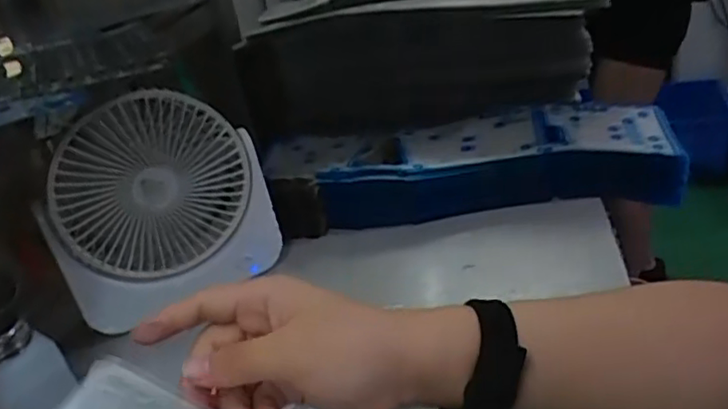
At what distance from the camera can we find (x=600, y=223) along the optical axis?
0.62m

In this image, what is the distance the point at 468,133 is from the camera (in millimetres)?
712

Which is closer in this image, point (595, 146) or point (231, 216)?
point (231, 216)

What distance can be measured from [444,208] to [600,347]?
335 mm

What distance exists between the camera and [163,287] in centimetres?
57.3

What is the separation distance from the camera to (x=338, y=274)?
60.5 cm

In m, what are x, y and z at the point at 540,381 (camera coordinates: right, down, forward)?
(0.097, 0.097, 0.347)

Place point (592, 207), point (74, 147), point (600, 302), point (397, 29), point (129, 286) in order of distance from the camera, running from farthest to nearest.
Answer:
point (397, 29) > point (592, 207) > point (129, 286) > point (74, 147) > point (600, 302)

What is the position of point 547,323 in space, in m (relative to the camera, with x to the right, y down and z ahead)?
(0.103, 0.067, 0.354)

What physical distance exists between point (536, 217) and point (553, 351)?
0.32 metres

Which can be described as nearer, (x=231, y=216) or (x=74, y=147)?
(x=74, y=147)

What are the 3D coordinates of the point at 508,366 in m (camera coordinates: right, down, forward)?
(0.079, 0.088, 0.345)

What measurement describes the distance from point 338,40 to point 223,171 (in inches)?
11.41

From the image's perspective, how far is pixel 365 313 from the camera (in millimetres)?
348

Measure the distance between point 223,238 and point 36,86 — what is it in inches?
10.21

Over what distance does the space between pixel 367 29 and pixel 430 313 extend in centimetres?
48.5

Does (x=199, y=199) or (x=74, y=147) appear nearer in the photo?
(x=74, y=147)

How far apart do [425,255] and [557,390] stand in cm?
28.4

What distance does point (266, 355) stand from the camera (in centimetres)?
31.8

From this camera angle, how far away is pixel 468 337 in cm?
33.9

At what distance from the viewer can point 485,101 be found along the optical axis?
806 mm

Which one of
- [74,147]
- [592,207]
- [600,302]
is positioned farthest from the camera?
[592,207]

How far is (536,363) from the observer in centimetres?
34.4
